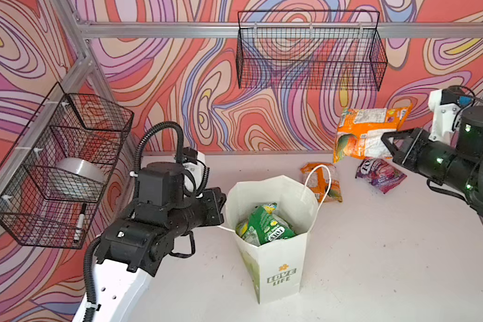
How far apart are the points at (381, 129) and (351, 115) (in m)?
0.084
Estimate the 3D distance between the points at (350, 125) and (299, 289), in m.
0.455
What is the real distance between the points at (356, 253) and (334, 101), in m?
0.501
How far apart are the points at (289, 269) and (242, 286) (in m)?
0.190
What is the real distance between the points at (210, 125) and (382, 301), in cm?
78.5
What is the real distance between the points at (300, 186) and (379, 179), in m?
0.407
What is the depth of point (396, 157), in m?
0.560
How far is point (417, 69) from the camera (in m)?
1.050
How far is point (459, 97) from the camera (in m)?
0.548
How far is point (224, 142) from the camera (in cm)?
124.6
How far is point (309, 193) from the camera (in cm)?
80.4
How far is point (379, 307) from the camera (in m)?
0.888
